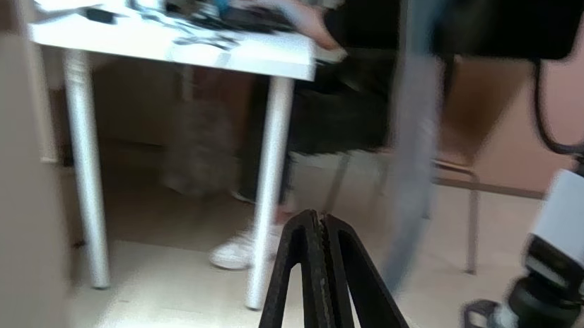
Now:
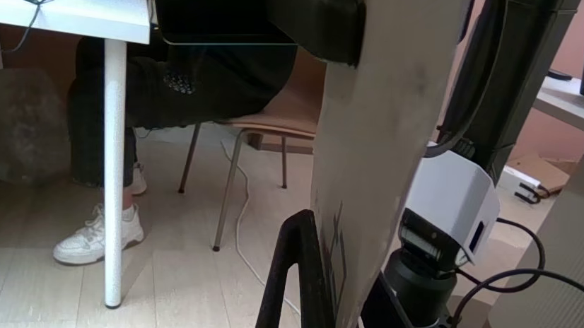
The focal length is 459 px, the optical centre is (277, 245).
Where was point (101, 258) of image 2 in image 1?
[249, 265]
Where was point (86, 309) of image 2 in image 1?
[231, 308]
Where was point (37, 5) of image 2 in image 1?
[227, 50]
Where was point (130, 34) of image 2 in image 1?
[296, 72]
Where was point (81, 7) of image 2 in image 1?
[259, 50]
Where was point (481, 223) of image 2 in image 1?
out of view
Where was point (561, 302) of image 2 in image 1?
out of view
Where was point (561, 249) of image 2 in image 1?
out of view
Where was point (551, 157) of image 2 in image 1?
out of view
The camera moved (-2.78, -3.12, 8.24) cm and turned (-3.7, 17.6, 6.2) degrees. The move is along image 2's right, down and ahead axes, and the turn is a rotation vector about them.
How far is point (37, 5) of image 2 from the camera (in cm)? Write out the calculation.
Same point in image 1: (227, 50)
Lens distortion: small
Corrected for the turn = (227, 50) rotated by (3.7, -17.6, -6.2) degrees = (44, 9)
Shift in x = 44 − 37 = 7 px, too small to triangulate
Depth ≈ 78.3 cm
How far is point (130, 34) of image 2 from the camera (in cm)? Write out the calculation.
Same point in image 1: (296, 72)
Lens distortion: small
Corrected for the turn = (296, 72) rotated by (3.7, -17.6, -6.2) degrees = (128, 36)
Shift in x = 128 − 130 = -2 px, too small to triangulate
Depth ≈ 83.6 cm
